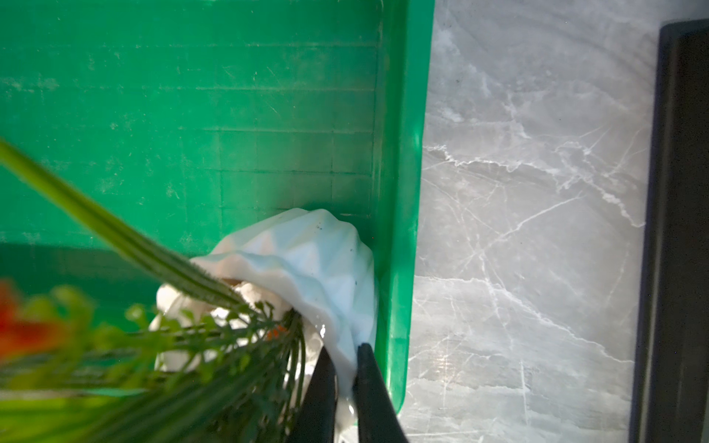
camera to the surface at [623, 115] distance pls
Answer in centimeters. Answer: ~15.6 cm.
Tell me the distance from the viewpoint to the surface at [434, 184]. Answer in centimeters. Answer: ~17.2 cm.
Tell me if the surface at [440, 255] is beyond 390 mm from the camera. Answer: Nope.
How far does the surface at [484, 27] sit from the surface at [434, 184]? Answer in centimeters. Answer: ~9.5 cm.
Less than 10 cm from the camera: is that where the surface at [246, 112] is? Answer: Nope.
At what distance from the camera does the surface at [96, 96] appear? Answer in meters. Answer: ~0.185 m.
